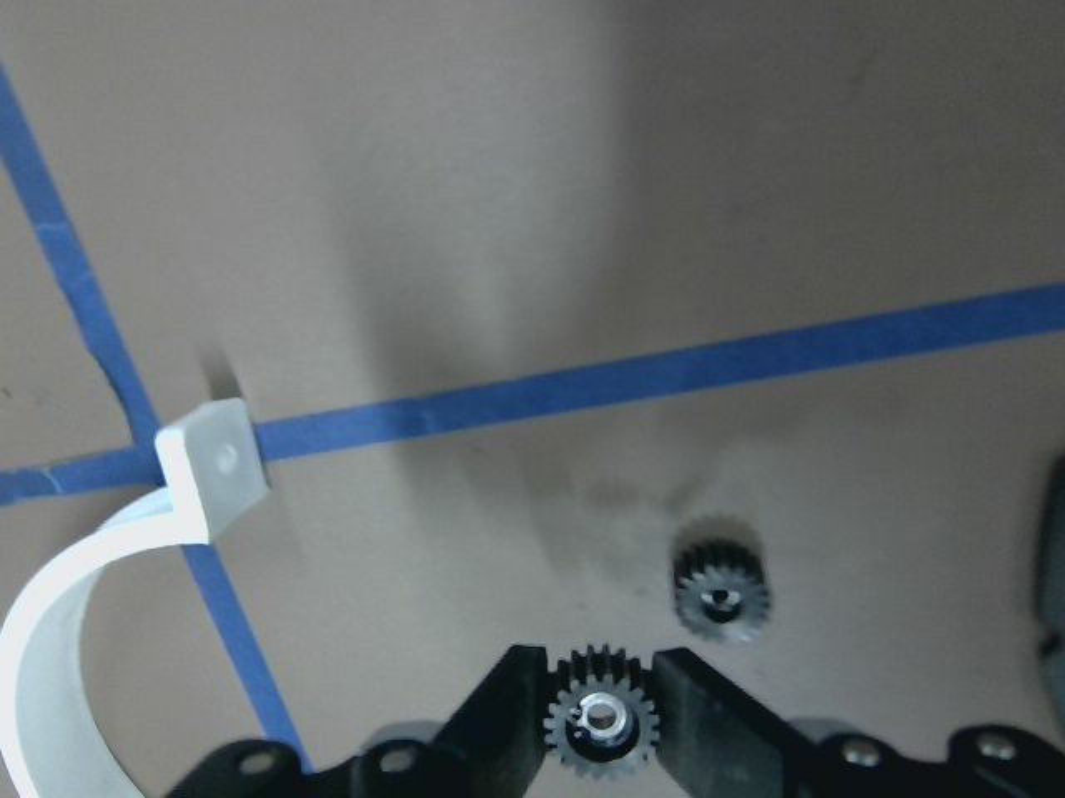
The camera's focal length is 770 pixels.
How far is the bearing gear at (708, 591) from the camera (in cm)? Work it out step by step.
Real size ≈ 2.1 cm
Edges: (676, 591), (767, 591)
Apparent size = 767 − 676 = 91 px
Distance from the camera = focal length × real size / apparent size = 770 × 2.1 / 91 = 17.8 cm
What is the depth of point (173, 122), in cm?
15.6
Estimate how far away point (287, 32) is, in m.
0.147
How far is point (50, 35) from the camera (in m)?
0.153
